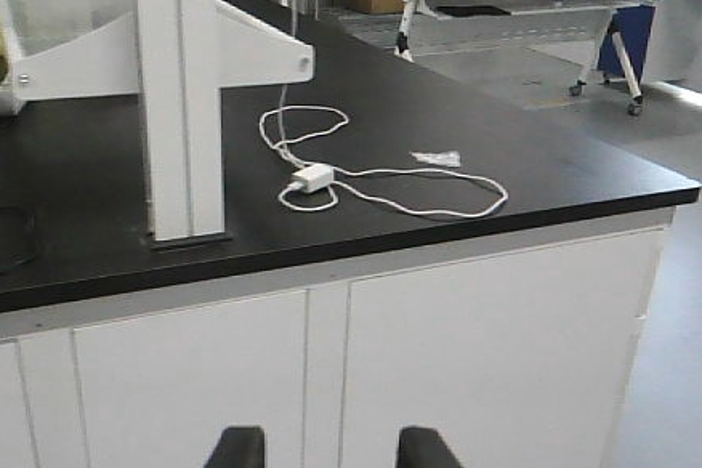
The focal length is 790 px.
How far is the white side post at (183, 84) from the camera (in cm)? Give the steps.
True size ~ 8.3 cm
Endpoints: (141, 87), (219, 82)
Size in the image = sqrt((219 - 141)**2 + (87 - 82)**2) = 78 px
Distance = focal length * true size / size in the image = 790 * 8.3 / 78 = 84.1 cm
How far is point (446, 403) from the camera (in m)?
1.163
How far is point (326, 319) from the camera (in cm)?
100.8
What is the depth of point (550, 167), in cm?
119.8
